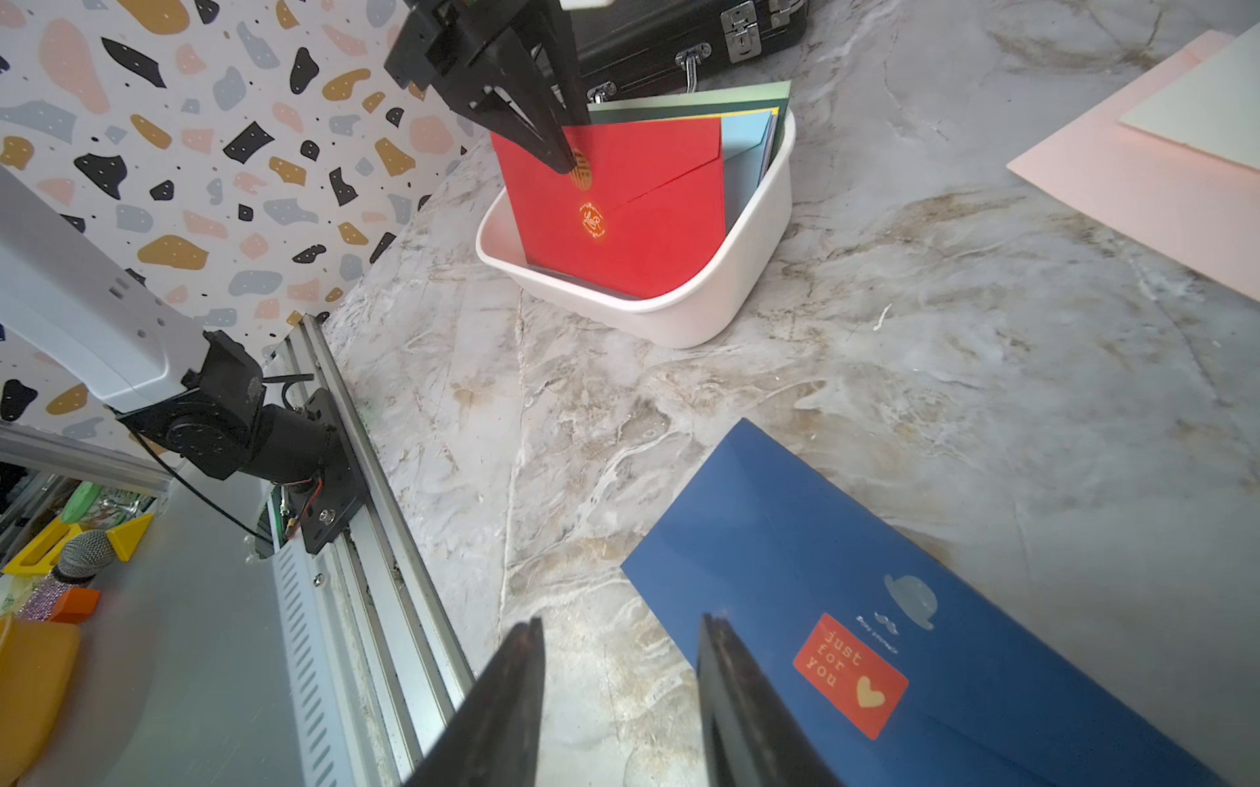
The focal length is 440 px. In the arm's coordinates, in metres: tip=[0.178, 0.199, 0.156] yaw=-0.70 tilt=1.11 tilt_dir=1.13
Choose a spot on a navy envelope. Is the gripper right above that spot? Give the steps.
Navy envelope: pixel (763, 550)
Spot straight below the gripper: (766, 676)
Gap right in the image ≈ 0.008 m
Gap up in the image ≈ 0.051 m
Image right, in the arm's axes = (cos(yaw), sin(yaw)) = (cos(-0.70), sin(-0.70)) = (0.765, -0.644)
Image up, in the arm's axes = (-sin(yaw), cos(yaw)) = (0.644, 0.765)
Move = gap right · image right + gap up · image up = 0.008 · (0.765, -0.644) + 0.051 · (0.644, 0.765) = (0.039, 0.034) m
Target = tip + move = (0.178, 0.199) + (0.039, 0.034) = (0.217, 0.233) m
Length of the move = √(0.039² + 0.034²) = 0.052 m
Lined up (within 0.02 m)? 0.052 ≥ 0.02, so no
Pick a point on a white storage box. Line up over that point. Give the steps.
White storage box: pixel (680, 318)
Spot straight below the gripper: (766, 676)
Gap right in the image ≈ -0.011 m
Gap up in the image ≈ 0.167 m
Image right, in the arm's axes = (cos(yaw), sin(yaw)) = (cos(-0.70), sin(-0.70)) = (0.765, -0.644)
Image up, in the arm's axes = (-sin(yaw), cos(yaw)) = (0.644, 0.765)
Move = gap right · image right + gap up · image up = -0.011 · (0.765, -0.644) + 0.167 · (0.644, 0.765) = (0.099, 0.135) m
Target = tip + move = (0.178, 0.199) + (0.099, 0.135) = (0.277, 0.334) m
Length of the move = √(0.099² + 0.135²) = 0.167 m
Already lined up (within 0.02 m)? 0.167 ≥ 0.02, so no
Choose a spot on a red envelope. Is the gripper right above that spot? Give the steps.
Red envelope: pixel (623, 225)
Spot straight below the gripper: (766, 676)
Gap right in the image ≈ -0.041 m
Gap up in the image ≈ 0.245 m
Image right, in the arm's axes = (cos(yaw), sin(yaw)) = (cos(-0.70), sin(-0.70)) = (0.765, -0.644)
Image up, in the arm's axes = (-sin(yaw), cos(yaw)) = (0.644, 0.765)
Move = gap right · image right + gap up · image up = -0.041 · (0.765, -0.644) + 0.245 · (0.644, 0.765) = (0.126, 0.214) m
Target = tip + move = (0.178, 0.199) + (0.126, 0.214) = (0.304, 0.413) m
Length of the move = √(0.126² + 0.214²) = 0.248 m
Lined up (within 0.02 m)? 0.248 ≥ 0.02, so no
